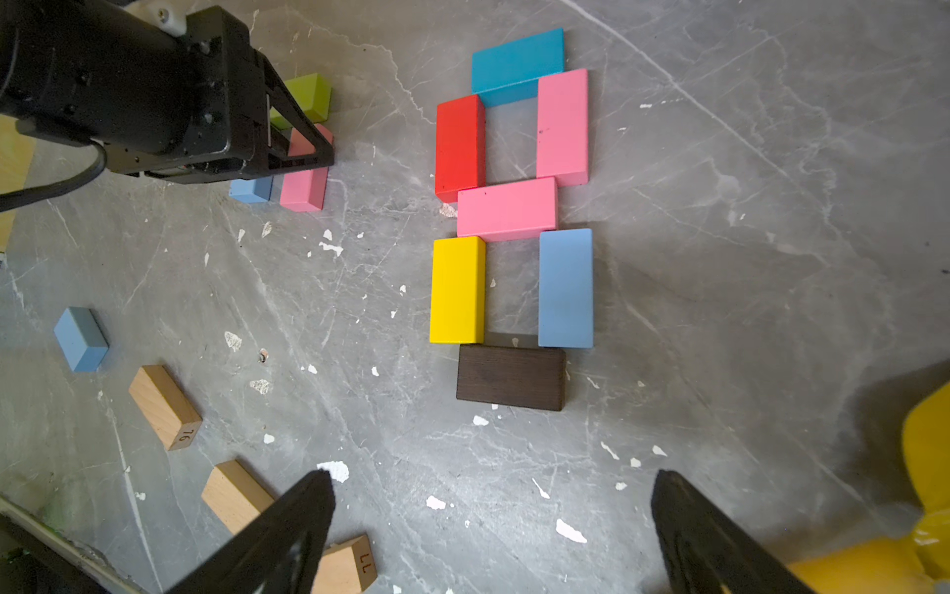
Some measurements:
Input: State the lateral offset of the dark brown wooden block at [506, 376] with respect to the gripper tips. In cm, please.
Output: 1.0 cm to the right
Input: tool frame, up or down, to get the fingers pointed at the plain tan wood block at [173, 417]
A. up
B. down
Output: B. down
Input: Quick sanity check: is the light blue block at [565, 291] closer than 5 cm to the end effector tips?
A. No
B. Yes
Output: A. No
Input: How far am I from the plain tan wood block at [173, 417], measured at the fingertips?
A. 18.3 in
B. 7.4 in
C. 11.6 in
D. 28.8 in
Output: C. 11.6 in
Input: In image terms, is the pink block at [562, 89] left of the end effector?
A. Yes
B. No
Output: B. No
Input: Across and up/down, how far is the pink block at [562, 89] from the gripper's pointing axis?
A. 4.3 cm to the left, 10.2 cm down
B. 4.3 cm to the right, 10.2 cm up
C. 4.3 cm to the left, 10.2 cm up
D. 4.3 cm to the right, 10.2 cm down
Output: B. 4.3 cm to the right, 10.2 cm up
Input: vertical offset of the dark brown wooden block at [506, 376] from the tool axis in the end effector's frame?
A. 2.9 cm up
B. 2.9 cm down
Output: B. 2.9 cm down
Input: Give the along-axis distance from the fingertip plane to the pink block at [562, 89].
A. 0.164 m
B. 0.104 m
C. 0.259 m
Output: A. 0.164 m
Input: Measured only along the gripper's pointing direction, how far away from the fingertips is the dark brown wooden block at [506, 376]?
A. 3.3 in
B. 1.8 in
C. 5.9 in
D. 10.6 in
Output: A. 3.3 in
